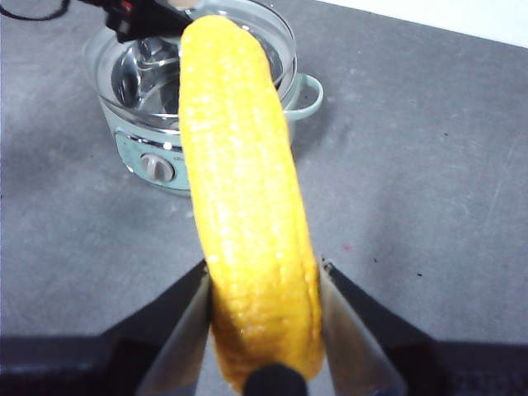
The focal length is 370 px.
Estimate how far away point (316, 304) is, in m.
0.115
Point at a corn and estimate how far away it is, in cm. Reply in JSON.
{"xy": [250, 216], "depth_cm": 11.1}
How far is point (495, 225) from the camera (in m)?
0.482
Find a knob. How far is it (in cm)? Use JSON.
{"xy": [158, 168], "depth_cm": 41.1}
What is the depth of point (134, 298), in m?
0.417
